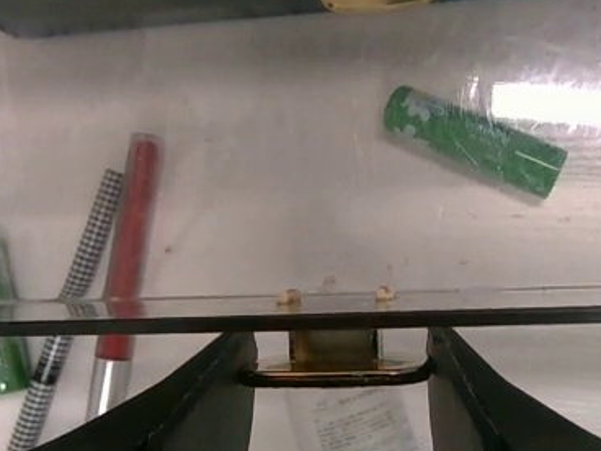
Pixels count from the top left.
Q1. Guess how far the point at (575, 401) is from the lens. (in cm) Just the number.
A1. 22.8

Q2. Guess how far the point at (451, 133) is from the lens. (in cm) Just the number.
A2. 23.5

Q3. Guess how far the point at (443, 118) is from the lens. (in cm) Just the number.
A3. 23.4

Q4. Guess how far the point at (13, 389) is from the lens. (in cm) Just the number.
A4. 27.6

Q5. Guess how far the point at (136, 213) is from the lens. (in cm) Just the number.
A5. 27.4

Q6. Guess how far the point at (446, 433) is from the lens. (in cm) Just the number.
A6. 11.3

